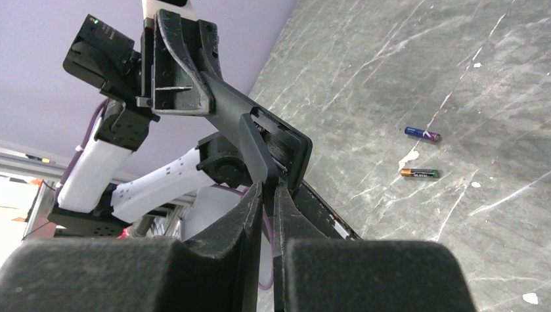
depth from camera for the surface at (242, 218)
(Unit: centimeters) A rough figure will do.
10 cm
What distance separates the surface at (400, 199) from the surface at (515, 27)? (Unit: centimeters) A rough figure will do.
23 cm
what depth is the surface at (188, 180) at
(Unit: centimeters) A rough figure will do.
51 cm
